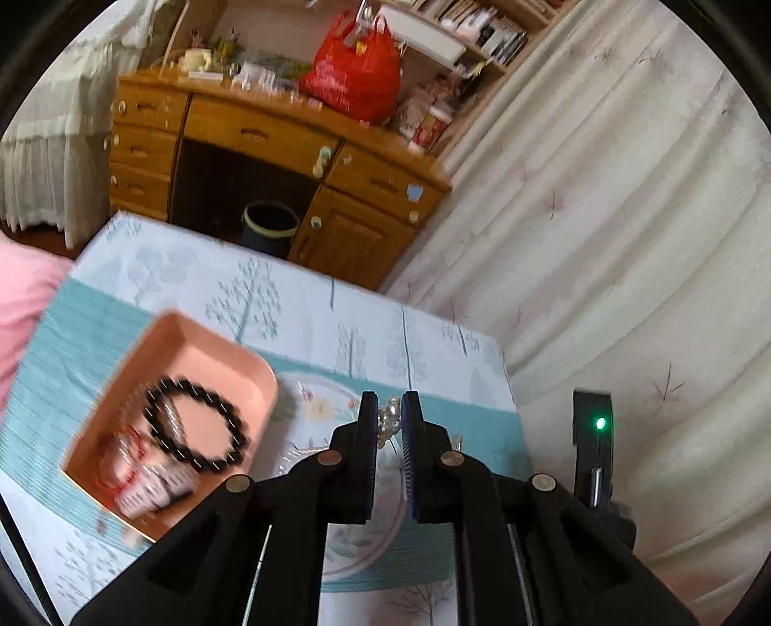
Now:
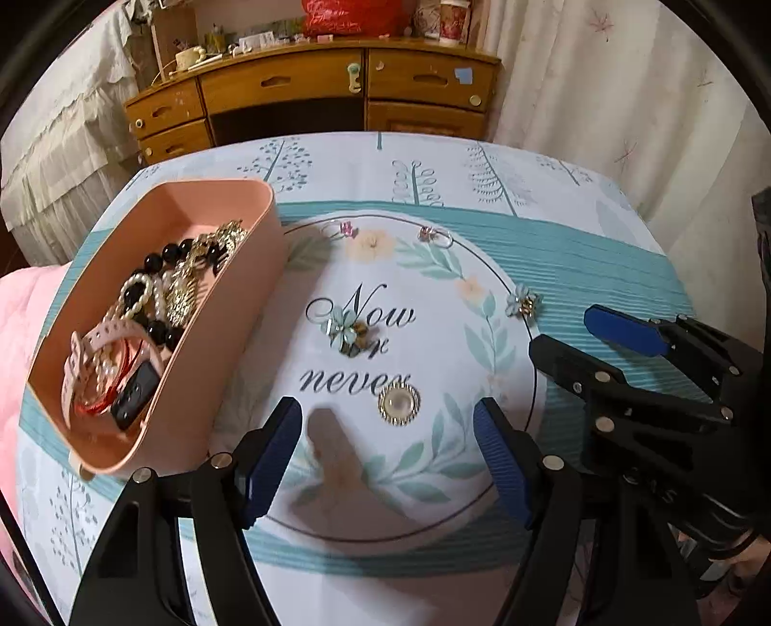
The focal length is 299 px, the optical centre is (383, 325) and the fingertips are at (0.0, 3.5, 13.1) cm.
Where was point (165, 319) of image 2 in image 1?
[184, 443]
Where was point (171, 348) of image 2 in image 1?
[198, 470]
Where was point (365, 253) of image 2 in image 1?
[315, 415]
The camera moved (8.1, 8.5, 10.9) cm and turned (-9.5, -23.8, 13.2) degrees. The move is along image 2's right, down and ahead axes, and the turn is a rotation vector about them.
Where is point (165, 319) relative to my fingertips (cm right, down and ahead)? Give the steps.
Match in image 1: (184, 443)
Lens distortion: noticeable, but triangulation still works here
With the camera's turn undone = (184, 443) rotated by (9.5, 23.8, -13.2) degrees = (356, 398)
Disparity in x = 356 − 165 = 191 px
Pixels from centre = 356 − 383 = -27 px
Depth = (focal length × move right − pixels from centre × move ahead) / disparity = (299 × 8.1 − (-27) × 10.9) / 191 = (2421.9 − (-294.3)) / 191 = 2716.2 / 191 = 14.2 cm
Right of the camera ≈ -12.9 cm
Down from the camera ≈ -0.4 cm
From the fingertips = (right, down, depth) − fingertips = (-12.9, -0.4, 14.2) − (0.0, 3.5, 13.1) = (-12.9, -3.9, 1.1) cm
Would the fingertips close on that exact spot? no
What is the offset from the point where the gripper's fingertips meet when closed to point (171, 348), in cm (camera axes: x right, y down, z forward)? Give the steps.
Match in image 1: (198, 470)
Lens distortion: noticeable, but triangulation still works here
With the camera's turn undone = (198, 470) rotated by (9.5, 23.8, -13.2) degrees = (371, 418)
Disparity in x = 371 − 171 = 200 px
Pixels from centre = 371 − 383 = -12 px
Depth = (focal length × move right − pixels from centre × move ahead) / disparity = (299 × 8.1 − (-12) × 10.9) / 200 = (2421.9 − (-130.8)) / 200 = 2552.7 / 200 = 12.8 cm
Right of the camera ≈ -11.2 cm
Down from the camera ≈ 1.2 cm
From the fingertips = (right, down, depth) − fingertips = (-11.2, 1.2, 12.8) − (0.0, 3.5, 13.1) = (-11.2, -2.3, -0.3) cm
Would the fingertips close on that exact spot? no
